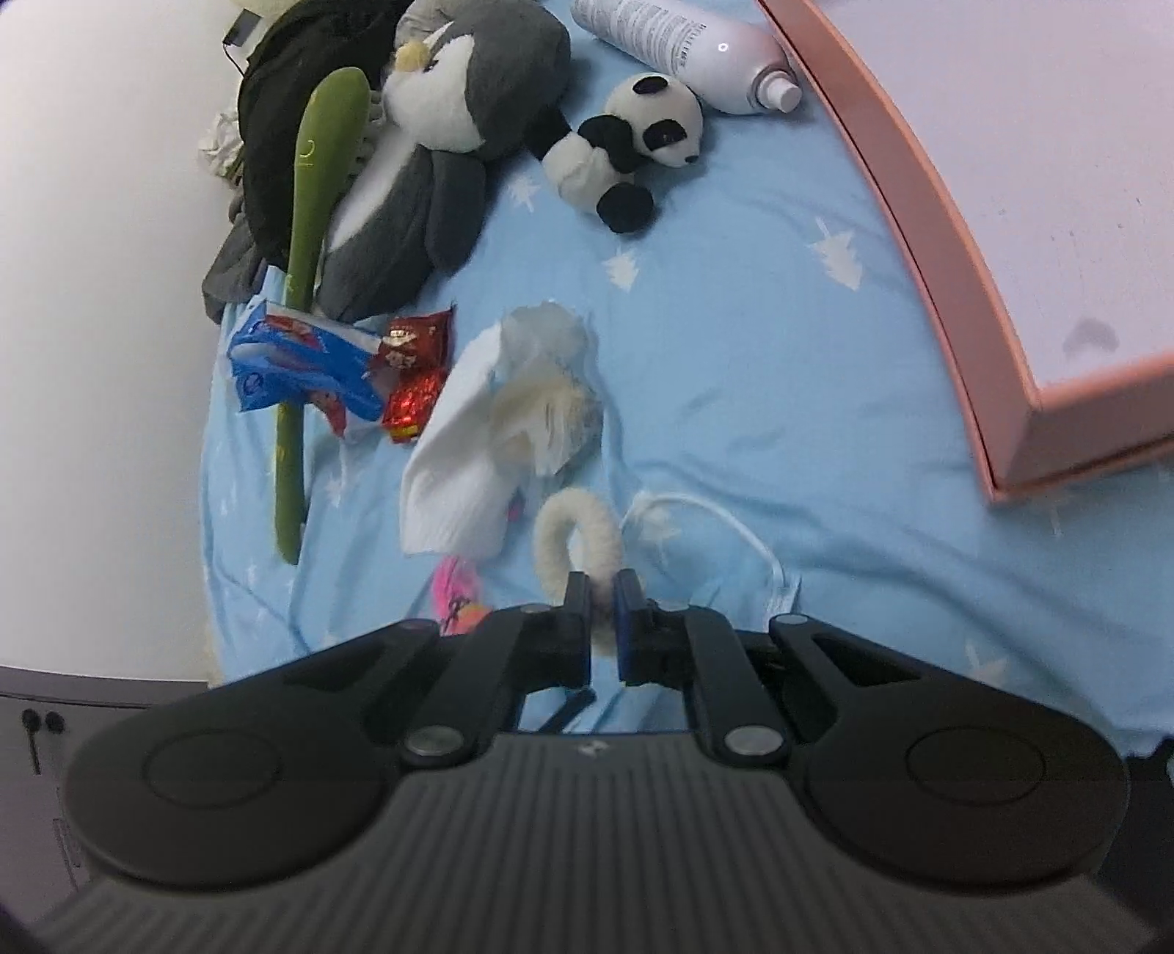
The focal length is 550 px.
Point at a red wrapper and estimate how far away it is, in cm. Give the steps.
Position in the image: (409, 405)
Opposite edges: (394, 442), (425, 370)
Span in the image = sqrt((425 - 394)^2 + (442 - 370)^2) = 78 px
True span: about 5.6 cm
Distance = focal length * true span / span in the image = 550 * 5.6 / 78 = 39.5 cm
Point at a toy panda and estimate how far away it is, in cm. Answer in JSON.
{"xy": [650, 117], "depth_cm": 25.4}
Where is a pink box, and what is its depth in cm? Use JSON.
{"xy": [1045, 428], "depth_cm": 8.0}
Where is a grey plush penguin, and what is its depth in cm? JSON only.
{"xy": [462, 94], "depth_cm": 31.0}
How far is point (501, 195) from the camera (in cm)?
37.8
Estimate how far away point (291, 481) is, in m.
0.436
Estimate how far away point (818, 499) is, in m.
0.198
